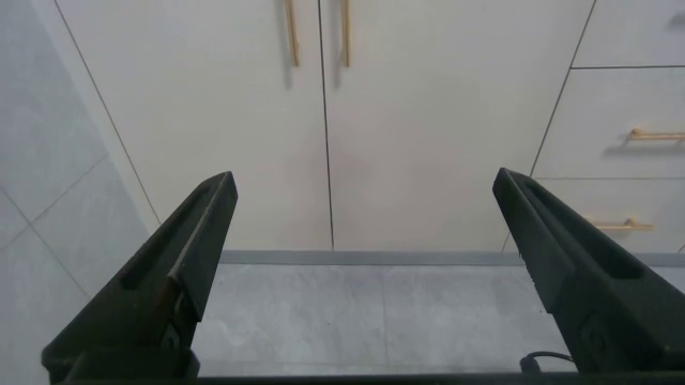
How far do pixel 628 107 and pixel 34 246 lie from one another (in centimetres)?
102.7

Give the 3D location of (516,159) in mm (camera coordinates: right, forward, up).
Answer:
(346, 680, 73)

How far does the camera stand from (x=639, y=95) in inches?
23.38

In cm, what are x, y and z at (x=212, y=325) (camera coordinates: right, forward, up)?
(-32.1, 86.3, -32.1)

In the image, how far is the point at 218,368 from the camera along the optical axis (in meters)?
0.783

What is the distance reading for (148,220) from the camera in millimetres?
815

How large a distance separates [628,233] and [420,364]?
22.79 inches

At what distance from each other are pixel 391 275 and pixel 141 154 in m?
0.667

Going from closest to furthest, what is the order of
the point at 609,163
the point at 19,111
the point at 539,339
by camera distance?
the point at 19,111 < the point at 609,163 < the point at 539,339

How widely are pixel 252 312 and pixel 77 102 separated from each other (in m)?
0.592

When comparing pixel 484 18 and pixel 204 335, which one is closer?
pixel 484 18

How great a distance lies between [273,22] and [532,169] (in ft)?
1.830

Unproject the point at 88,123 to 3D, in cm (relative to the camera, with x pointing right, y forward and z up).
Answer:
(-46.9, 63.7, 13.7)

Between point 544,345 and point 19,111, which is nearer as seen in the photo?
point 19,111

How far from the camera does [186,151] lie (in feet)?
2.265

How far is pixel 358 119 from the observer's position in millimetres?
637

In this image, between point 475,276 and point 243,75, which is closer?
point 243,75

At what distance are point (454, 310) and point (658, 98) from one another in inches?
23.39

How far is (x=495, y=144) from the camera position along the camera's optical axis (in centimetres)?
66.2

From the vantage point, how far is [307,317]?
87.3cm

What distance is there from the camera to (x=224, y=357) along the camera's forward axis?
80.4cm

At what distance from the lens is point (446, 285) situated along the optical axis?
918 millimetres

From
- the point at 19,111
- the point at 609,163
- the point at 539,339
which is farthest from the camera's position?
the point at 539,339
